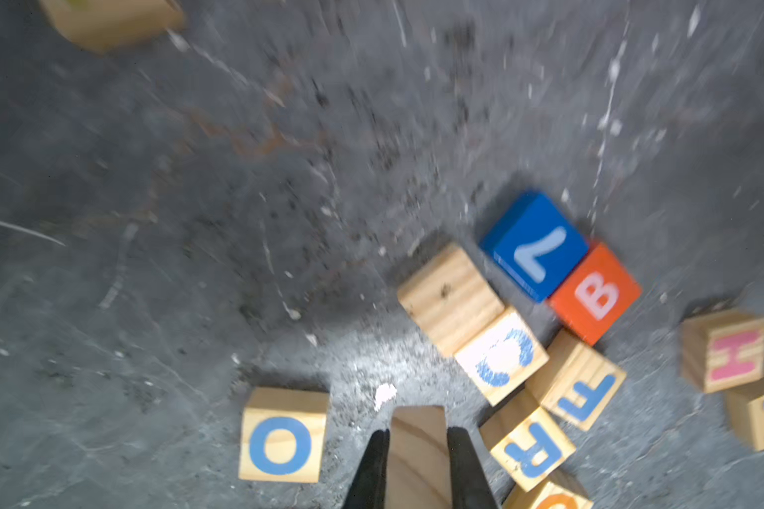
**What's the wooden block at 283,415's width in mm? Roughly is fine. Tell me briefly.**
The width across the wooden block at 283,415 works out to 30 millimeters.

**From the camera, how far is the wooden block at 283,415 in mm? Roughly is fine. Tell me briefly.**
The camera is separated from the wooden block at 283,415 by 124 millimeters.

